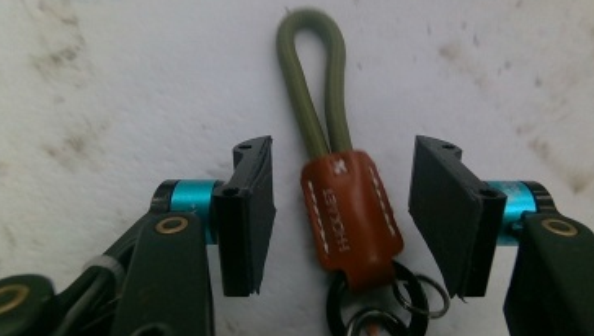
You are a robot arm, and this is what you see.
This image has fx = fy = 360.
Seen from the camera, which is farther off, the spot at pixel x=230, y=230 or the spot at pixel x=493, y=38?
spot at pixel x=493, y=38
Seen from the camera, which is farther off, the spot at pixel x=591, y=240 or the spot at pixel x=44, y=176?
spot at pixel x=44, y=176
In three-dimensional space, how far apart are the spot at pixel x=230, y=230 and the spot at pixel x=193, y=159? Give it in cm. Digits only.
5.2
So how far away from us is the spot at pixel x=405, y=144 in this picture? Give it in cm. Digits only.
12.7
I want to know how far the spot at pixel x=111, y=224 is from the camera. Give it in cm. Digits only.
11.0
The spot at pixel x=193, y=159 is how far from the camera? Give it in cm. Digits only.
12.0
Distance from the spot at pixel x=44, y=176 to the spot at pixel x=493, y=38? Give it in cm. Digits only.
18.0
